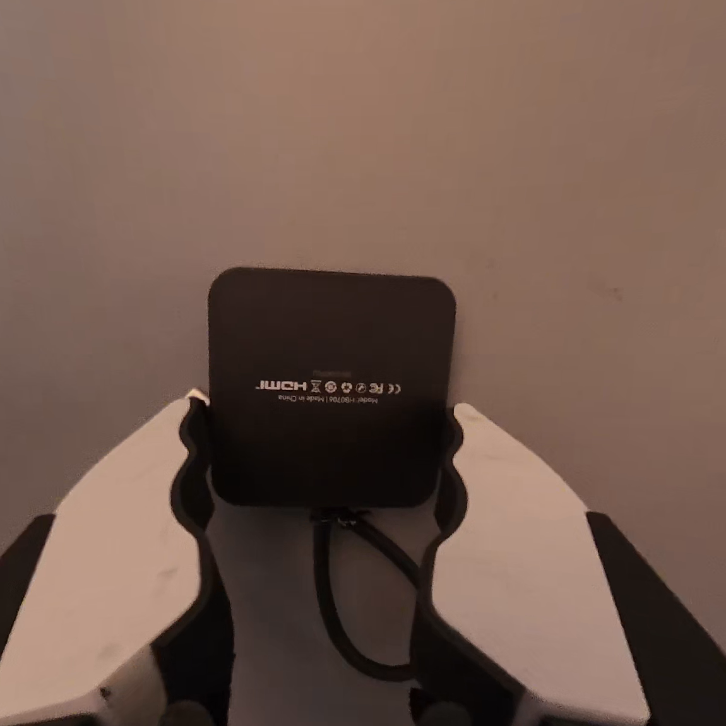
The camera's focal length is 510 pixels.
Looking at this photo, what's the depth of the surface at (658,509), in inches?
about 6.0 inches
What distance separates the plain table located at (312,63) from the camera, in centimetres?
about 14.0 centimetres
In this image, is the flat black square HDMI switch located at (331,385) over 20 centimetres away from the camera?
no
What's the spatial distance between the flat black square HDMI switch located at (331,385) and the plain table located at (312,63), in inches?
about 3.2 inches
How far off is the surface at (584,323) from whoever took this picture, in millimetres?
about 148 millimetres
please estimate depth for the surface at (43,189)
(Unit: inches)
about 5.7 inches
